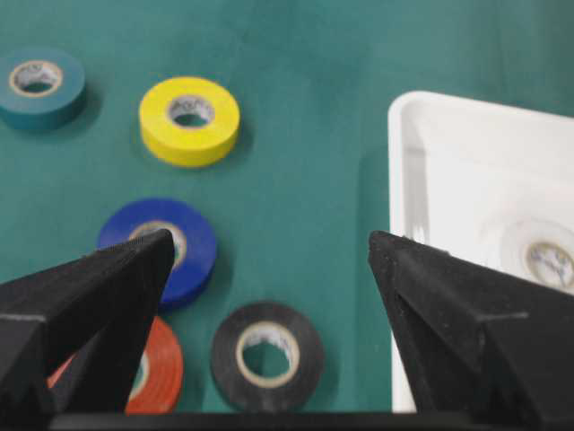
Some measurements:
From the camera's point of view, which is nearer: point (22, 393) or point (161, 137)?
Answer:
Point (22, 393)
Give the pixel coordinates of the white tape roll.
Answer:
(543, 256)
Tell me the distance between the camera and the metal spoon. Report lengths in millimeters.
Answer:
This photo doesn't show any metal spoon.
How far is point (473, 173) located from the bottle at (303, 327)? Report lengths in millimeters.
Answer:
I can't answer that: there isn't a bottle in the photo.
